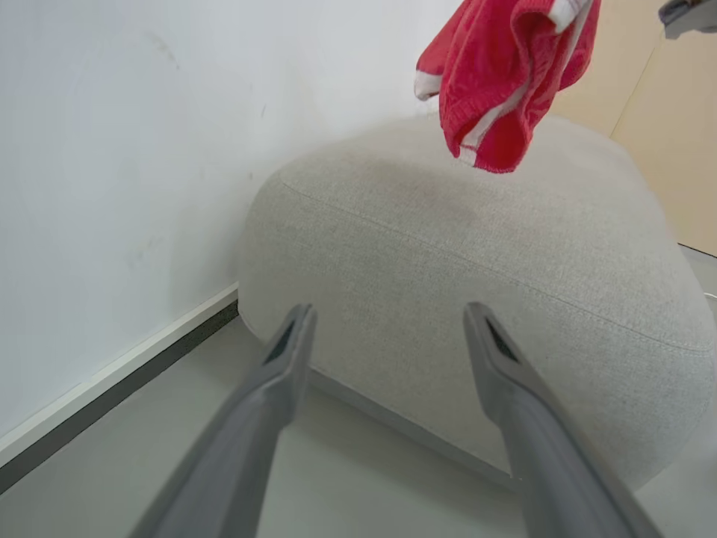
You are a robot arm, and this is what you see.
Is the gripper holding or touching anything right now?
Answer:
No, the jaws are open and empty.
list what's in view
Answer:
Gripper fingers, grey upholstered seat, red and white cloth, white wall, grey floor
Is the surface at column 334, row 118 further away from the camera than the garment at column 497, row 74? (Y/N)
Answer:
Y.
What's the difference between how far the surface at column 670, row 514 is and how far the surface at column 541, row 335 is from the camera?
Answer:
15.6 centimetres.
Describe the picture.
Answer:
An open two-finger gripper faces a rounded light grey upholstered seat beside a white wall, with a red cloth with white trim at the top of the view.
